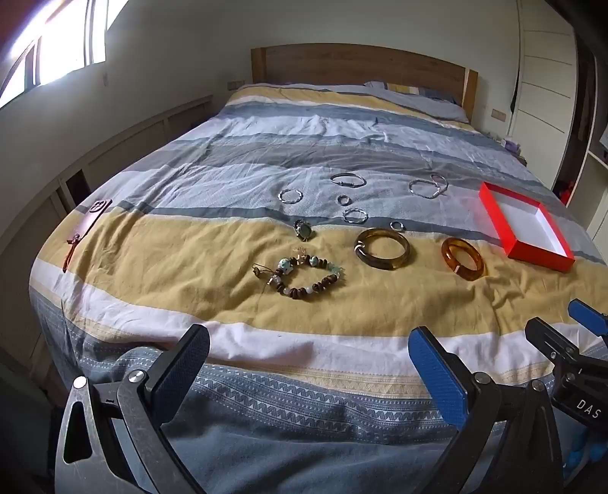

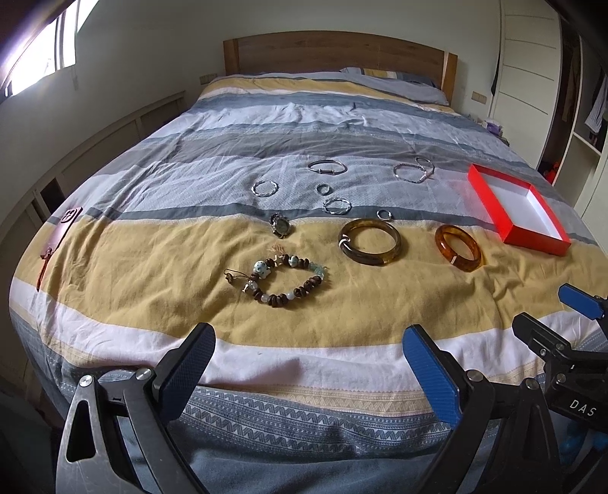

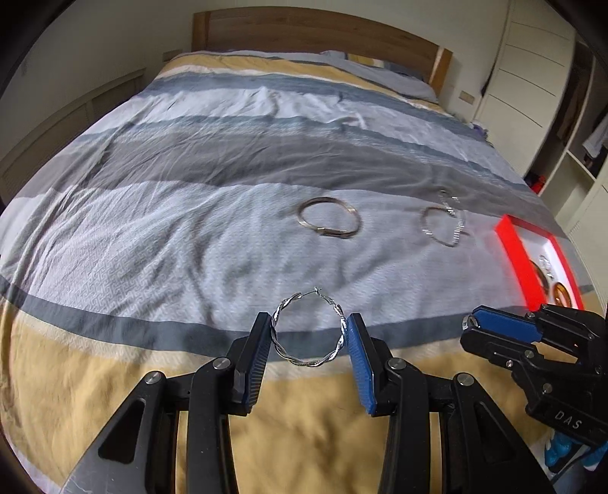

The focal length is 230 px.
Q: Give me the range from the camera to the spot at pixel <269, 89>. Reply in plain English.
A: The camera's distance to the spot at pixel <269, 89> comes out to 61.6 cm.
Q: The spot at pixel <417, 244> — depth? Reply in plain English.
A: The spot at pixel <417, 244> lies at roughly 25.0 cm from the camera.
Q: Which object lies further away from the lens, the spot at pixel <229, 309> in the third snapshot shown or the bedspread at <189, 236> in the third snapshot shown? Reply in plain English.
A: Comparing how far the spot at pixel <229, 309> in the third snapshot shown and the bedspread at <189, 236> in the third snapshot shown are from the camera, the farther is the bedspread at <189, 236> in the third snapshot shown.
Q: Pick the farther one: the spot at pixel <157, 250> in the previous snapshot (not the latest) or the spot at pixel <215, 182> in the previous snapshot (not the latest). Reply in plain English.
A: Comparing the spot at pixel <157, 250> in the previous snapshot (not the latest) with the spot at pixel <215, 182> in the previous snapshot (not the latest), the object at greater depth is the spot at pixel <215, 182> in the previous snapshot (not the latest).
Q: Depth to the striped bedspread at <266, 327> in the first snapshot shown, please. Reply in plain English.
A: Looking through the camera, the striped bedspread at <266, 327> in the first snapshot shown is about 23.0 cm away.
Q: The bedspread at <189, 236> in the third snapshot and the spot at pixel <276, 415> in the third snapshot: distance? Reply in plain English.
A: The bedspread at <189, 236> in the third snapshot and the spot at pixel <276, 415> in the third snapshot are 17.3 cm apart.
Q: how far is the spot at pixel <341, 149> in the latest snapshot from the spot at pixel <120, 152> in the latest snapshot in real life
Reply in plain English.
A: The vector from the spot at pixel <120, 152> in the latest snapshot to the spot at pixel <341, 149> in the latest snapshot has a length of 40.3 cm.
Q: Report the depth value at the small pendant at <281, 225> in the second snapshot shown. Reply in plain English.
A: Looking through the camera, the small pendant at <281, 225> in the second snapshot shown is about 29.0 cm away.
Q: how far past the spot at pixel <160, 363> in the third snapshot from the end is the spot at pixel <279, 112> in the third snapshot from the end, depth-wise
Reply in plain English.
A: Measured from the camera, the spot at pixel <279, 112> in the third snapshot from the end sits behind the spot at pixel <160, 363> in the third snapshot from the end by 91.2 cm.
